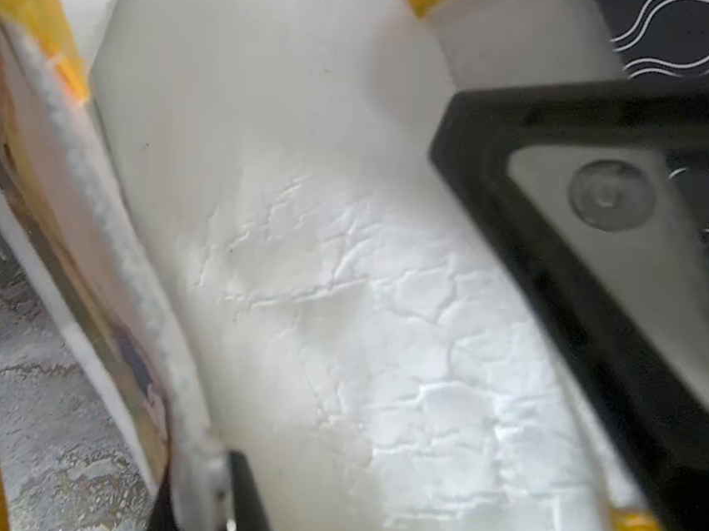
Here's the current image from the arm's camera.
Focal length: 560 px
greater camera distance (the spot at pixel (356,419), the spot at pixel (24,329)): the spot at pixel (24,329)
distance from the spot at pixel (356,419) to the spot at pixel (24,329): 166 millimetres
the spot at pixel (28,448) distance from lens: 249 millimetres
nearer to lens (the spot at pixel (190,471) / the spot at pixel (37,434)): the spot at pixel (190,471)
